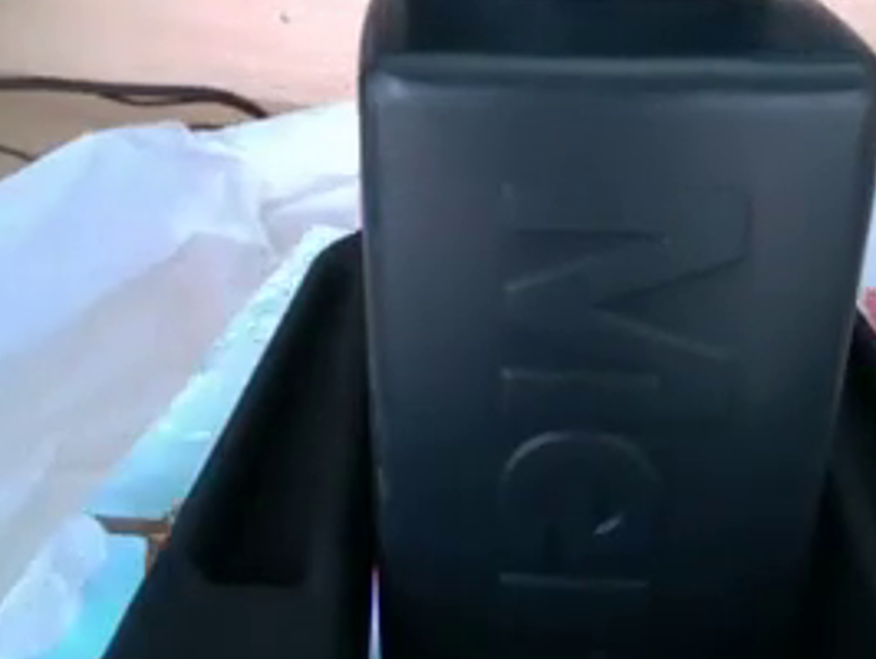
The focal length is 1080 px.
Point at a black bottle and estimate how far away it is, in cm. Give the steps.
Location: (624, 100)
Endpoints: (367, 235), (864, 235)
Size in the image = 864 - 367 = 497 px
Physical size ≈ 3.3 cm
Distance from the camera = focal length × physical size / size in the image = 1080 × 3.3 / 497 = 7.2 cm
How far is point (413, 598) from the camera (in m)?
0.084
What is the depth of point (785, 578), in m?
0.084
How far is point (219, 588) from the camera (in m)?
0.077
